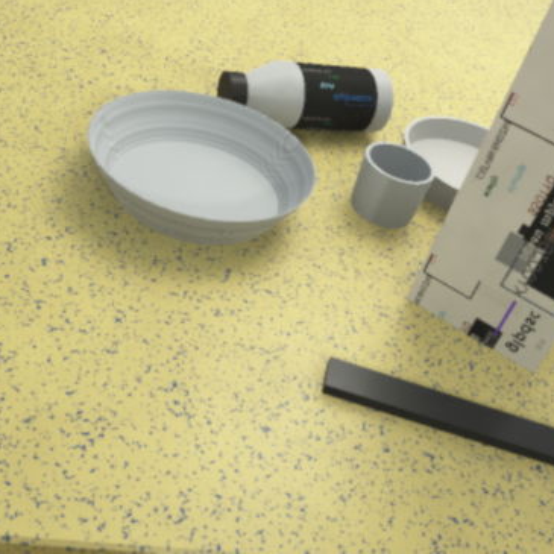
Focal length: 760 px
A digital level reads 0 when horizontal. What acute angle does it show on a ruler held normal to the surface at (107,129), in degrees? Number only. 28
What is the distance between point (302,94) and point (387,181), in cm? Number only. 10.7
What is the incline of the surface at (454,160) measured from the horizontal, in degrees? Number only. 0
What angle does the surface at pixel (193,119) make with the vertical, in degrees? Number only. 29
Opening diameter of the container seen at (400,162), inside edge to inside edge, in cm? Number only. 4.6
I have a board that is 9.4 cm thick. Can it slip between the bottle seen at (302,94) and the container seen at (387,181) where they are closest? No
